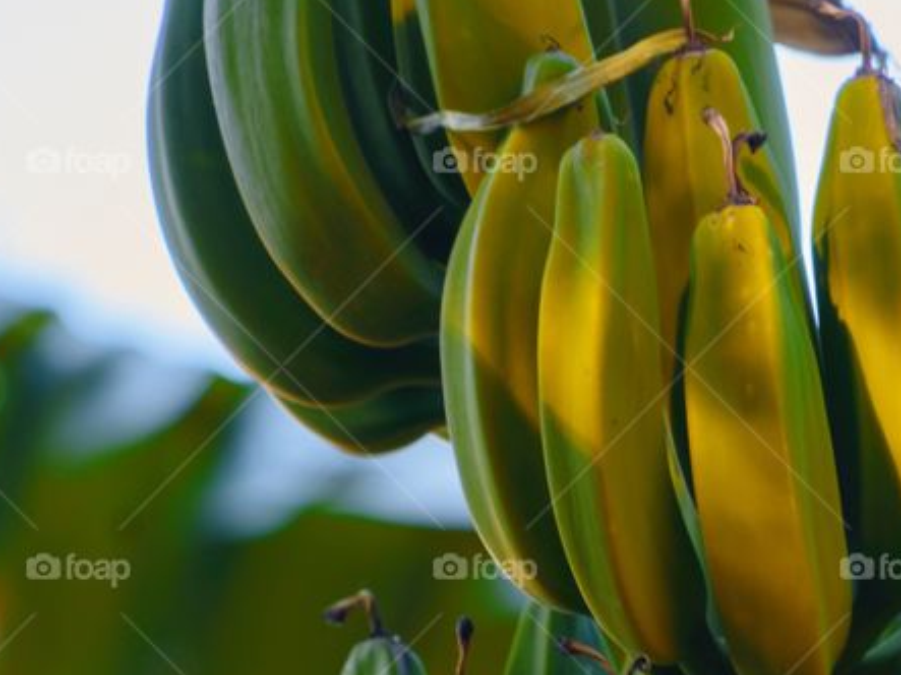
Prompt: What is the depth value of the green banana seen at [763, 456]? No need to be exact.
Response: Approx. 1.10 m

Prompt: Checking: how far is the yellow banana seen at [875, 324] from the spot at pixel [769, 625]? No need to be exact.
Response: Approx. 0.10 m

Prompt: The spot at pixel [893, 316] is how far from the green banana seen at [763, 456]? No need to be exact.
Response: Approx. 0.08 m

